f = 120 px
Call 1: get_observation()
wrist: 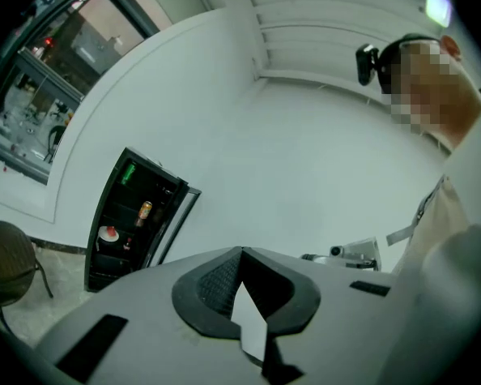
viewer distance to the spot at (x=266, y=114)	44 inches
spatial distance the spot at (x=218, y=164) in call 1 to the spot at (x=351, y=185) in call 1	43 inches
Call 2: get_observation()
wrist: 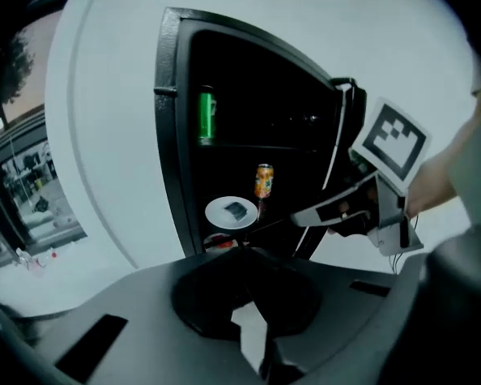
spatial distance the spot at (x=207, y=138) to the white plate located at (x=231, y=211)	7 inches
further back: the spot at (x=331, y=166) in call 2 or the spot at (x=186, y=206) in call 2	the spot at (x=331, y=166) in call 2
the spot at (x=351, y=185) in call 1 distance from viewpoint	28 inches
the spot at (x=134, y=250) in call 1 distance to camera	27 inches
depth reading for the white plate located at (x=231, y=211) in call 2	13 inches
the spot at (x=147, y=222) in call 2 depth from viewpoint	17 inches
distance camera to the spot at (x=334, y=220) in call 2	5 inches
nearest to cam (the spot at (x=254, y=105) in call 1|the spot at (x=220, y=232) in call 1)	the spot at (x=220, y=232) in call 1
